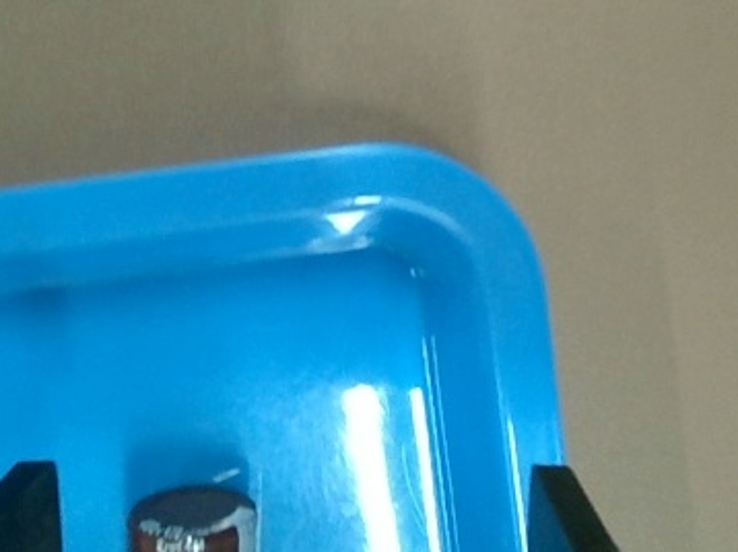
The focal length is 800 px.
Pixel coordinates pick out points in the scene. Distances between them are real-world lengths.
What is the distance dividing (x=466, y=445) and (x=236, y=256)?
72mm

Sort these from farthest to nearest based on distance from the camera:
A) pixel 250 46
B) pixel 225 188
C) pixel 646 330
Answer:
pixel 646 330, pixel 250 46, pixel 225 188

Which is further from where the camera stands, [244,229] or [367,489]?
[367,489]

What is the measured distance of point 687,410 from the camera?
219 mm

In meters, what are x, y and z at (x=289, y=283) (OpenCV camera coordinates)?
(-0.020, 0.002, 0.200)

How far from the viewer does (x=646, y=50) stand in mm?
206

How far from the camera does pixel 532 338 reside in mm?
177

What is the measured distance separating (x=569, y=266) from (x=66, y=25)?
0.141m

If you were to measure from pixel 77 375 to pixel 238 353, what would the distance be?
0.130 ft

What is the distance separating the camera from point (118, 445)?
0.656ft

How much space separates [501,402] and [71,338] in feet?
0.341

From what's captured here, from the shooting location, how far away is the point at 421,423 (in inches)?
8.19

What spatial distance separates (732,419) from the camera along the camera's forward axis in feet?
0.723

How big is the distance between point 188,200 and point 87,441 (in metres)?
0.073

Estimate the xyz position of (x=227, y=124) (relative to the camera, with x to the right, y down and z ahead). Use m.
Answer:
(-0.035, -0.038, 0.196)

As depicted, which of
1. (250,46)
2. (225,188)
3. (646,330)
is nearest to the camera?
(225,188)

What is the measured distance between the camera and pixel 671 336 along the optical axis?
0.216 m

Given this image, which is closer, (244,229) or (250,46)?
(244,229)

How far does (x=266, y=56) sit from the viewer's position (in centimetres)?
19.5

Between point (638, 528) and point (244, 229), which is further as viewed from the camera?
point (638, 528)

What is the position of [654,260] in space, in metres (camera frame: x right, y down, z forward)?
(0.075, -0.004, 0.213)

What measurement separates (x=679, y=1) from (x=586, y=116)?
39 millimetres

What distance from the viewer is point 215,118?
195 millimetres
